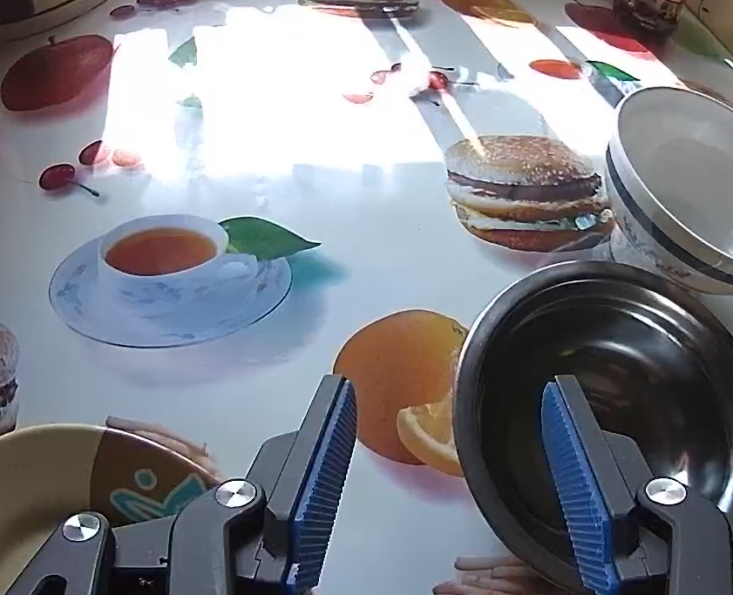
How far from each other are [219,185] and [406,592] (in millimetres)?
194

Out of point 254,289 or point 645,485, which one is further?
point 254,289

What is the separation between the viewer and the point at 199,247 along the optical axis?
22.9 centimetres

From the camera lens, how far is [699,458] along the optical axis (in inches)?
7.09

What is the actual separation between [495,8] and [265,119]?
0.230m

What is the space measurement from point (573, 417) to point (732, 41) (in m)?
0.635

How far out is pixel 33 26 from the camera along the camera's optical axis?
30.3cm

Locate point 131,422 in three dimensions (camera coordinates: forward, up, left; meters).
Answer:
(0.187, -0.048, 0.090)

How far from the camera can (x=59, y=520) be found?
143 millimetres

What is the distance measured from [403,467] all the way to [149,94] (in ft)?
0.800

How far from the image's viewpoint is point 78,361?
19.6 centimetres

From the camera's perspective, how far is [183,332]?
208mm

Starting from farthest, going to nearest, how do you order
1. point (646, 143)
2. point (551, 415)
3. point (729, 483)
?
point (646, 143), point (729, 483), point (551, 415)

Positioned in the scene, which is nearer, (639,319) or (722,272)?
(722,272)

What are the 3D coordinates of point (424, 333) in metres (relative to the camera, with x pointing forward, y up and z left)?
(0.218, -0.015, -0.023)

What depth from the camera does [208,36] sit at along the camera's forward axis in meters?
0.314

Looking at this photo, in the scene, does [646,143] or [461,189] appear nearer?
[646,143]

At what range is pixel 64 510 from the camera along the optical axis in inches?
5.65

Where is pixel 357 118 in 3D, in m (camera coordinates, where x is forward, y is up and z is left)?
(0.283, 0.098, 0.006)

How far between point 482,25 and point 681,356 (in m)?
0.284

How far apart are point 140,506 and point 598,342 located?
0.177 meters

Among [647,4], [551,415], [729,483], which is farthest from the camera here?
[647,4]

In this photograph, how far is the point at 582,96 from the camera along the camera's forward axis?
31.9cm
